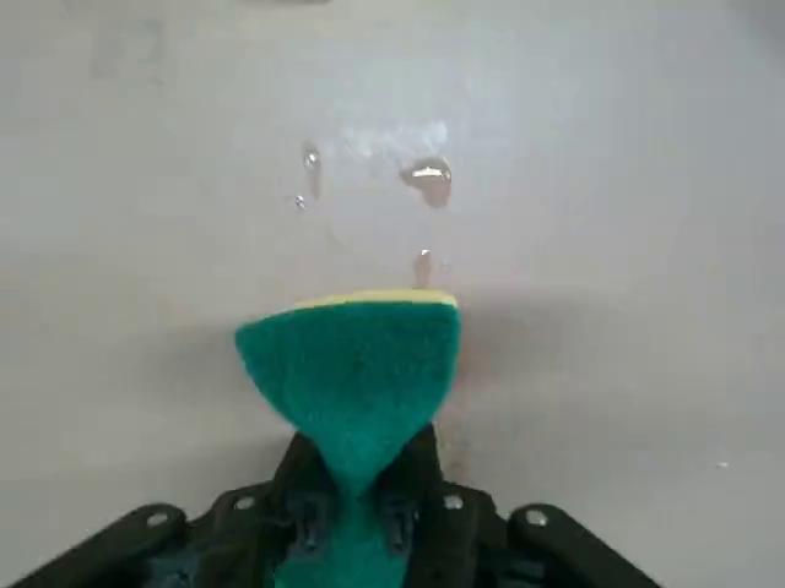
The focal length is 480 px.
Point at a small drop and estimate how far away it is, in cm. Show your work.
Pixel: (429, 177)
Opposite edges: (414, 162), (449, 195)
Span in pixels = √((449 - 414)² + (195 - 162)²) = 48 px
True span ≈ 1.9 cm
Depth = focal length × true span / span in pixels = 480 × 1.9 / 48 = 19.0 cm
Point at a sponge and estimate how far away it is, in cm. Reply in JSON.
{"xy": [358, 366], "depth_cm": 12.8}
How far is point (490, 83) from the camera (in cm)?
18.1
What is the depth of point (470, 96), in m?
0.181
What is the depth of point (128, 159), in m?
0.189
